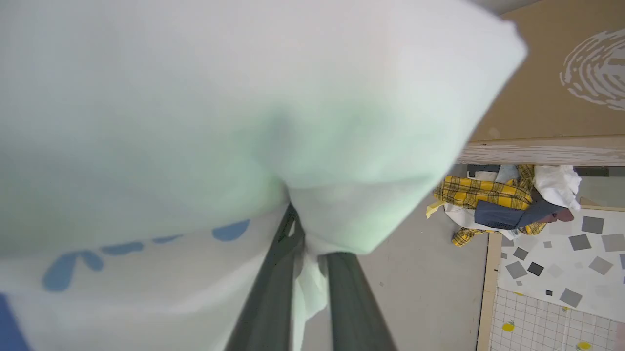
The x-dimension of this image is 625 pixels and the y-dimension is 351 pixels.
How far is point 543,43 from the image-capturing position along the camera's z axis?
36.7 cm

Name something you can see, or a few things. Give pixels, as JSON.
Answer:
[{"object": "yellow-and-black plaid cloth", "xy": [481, 193]}, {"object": "white fabric garment", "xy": [195, 122]}]
